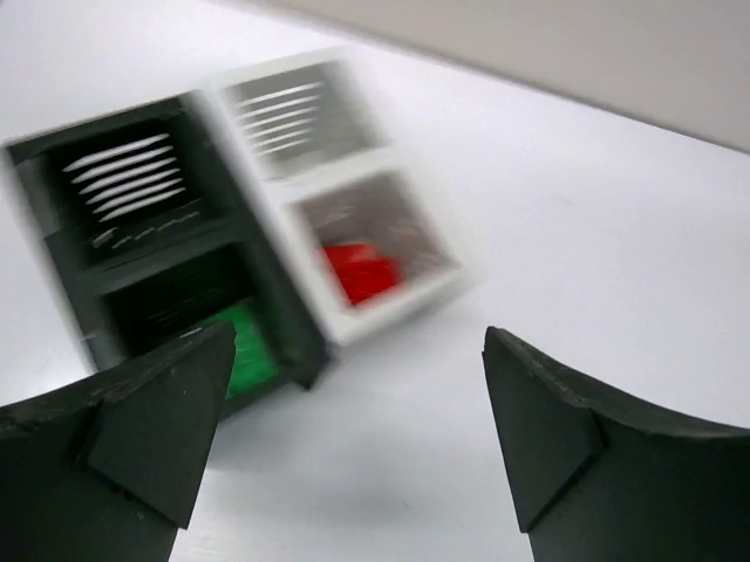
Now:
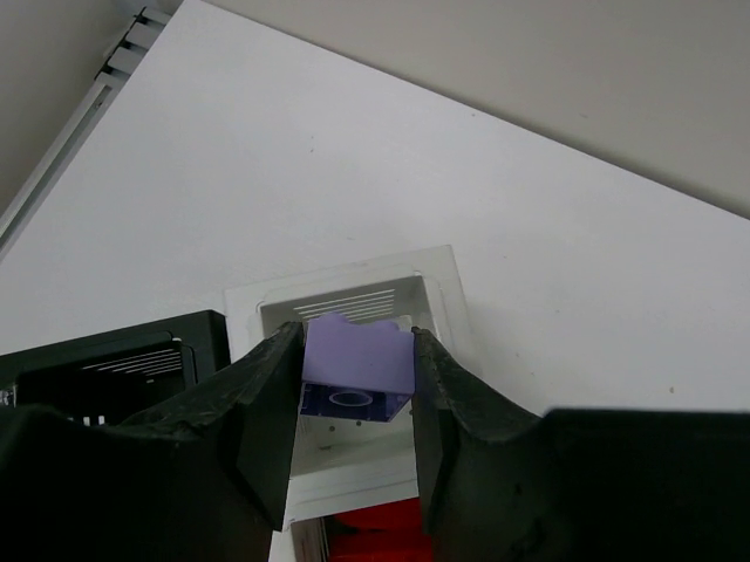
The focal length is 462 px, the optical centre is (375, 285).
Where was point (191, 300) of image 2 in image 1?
hidden
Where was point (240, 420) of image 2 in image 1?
on the gripper
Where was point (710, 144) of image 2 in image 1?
[471, 18]
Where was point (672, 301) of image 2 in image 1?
[476, 131]
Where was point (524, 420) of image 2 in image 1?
on the gripper
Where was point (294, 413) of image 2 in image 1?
on the gripper
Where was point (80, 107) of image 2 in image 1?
out of view
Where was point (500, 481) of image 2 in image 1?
on the gripper
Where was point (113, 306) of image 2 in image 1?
hidden
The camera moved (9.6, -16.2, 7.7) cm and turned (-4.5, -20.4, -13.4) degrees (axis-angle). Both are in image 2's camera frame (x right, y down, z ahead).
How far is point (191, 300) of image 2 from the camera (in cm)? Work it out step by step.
In image 1: hidden, so can't triangulate
Depth by eye ~ 34.1 cm
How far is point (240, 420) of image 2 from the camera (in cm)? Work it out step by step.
In image 1: it moves with the camera, so can't triangulate
Depth by eye ~ 7.7 cm
